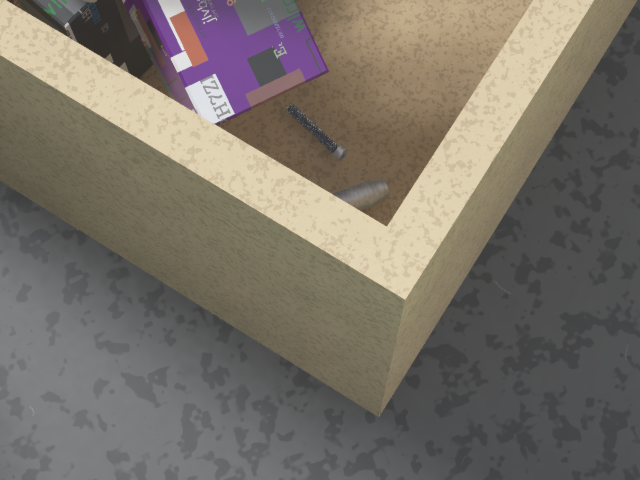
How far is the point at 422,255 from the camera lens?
11.06 inches

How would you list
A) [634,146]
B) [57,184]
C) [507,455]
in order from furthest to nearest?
[634,146]
[507,455]
[57,184]

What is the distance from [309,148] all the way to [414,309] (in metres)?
0.160

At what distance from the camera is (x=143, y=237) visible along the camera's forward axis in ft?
1.307

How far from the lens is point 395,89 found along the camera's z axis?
1.554ft

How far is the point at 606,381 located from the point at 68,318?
19.3cm

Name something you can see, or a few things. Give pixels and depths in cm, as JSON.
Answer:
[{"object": "bolt", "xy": [318, 133], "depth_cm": 46.4}]

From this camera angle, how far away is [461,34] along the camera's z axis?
480 mm

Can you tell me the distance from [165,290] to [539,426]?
0.465 feet

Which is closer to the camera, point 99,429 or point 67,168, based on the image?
point 67,168

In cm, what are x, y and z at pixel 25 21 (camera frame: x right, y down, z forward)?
(-7.0, -5.2, 29.9)

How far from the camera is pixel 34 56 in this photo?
0.971 feet

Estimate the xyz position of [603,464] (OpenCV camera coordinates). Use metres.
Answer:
(0.098, 0.078, 0.435)

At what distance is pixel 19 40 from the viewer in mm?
297

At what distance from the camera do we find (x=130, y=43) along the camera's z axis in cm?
44.9

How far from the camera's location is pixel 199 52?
0.367 m

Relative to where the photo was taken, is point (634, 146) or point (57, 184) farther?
point (634, 146)

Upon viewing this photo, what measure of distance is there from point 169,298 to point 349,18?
5.05 inches
